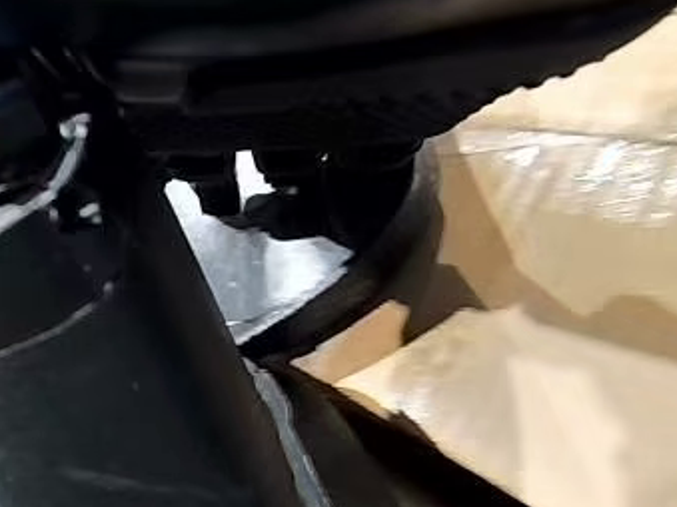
**The surface at x=576, y=458 or the surface at x=460, y=14: which one is farther away from the camera?**
I think the surface at x=576, y=458.

**Could you work out the distance between the surface at x=460, y=14 and the surface at x=444, y=432 in m?**
Close to 0.145 m.

**I'm wondering how far the surface at x=290, y=294 is from the surface at x=554, y=308. Report lengths in m.**
~0.071 m

**What distance is the surface at x=440, y=334 from the camera at in m?**
0.193 m from the camera.

**What's the depth of the surface at x=478, y=356 in this frame in m?**
Around 0.184 m.

**Could you estimate how far the surface at x=554, y=308 is from the camera in m?**
I'd estimate 0.177 m.

**Estimate, in the real 3D scene, the distance from the surface at x=576, y=458 to the surface at x=478, y=356. Report lengths in m.**
It comes to 0.036 m.

